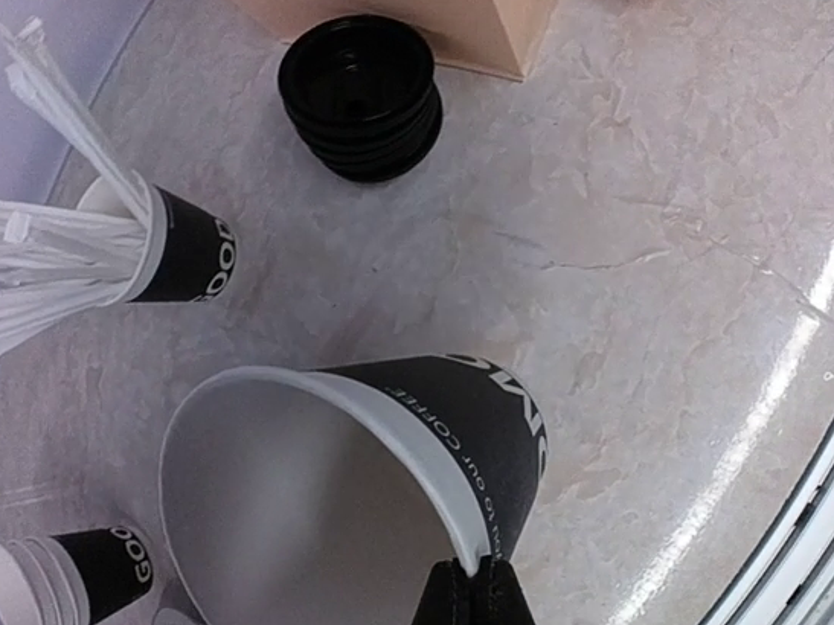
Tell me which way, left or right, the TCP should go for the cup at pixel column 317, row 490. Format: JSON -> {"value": "left"}
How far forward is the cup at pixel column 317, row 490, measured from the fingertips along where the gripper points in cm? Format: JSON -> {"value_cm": 5.1}
